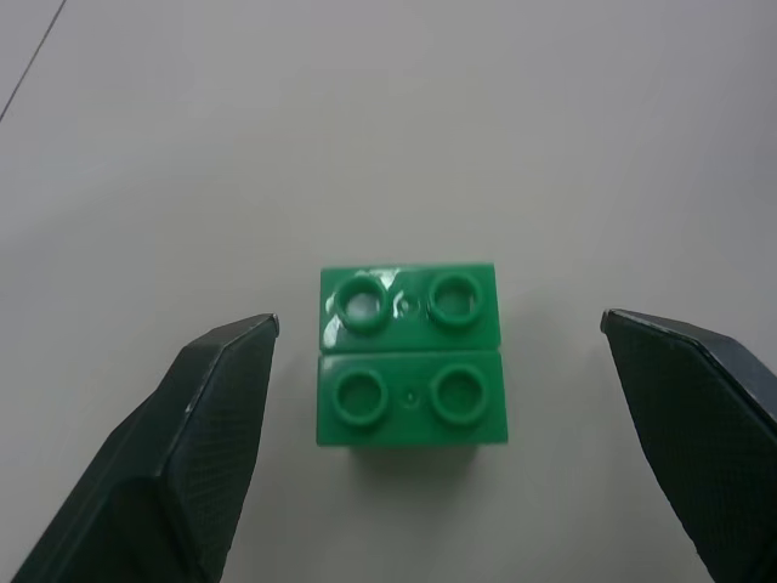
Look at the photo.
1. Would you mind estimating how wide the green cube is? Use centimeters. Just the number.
3.5
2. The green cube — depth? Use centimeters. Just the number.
9.0
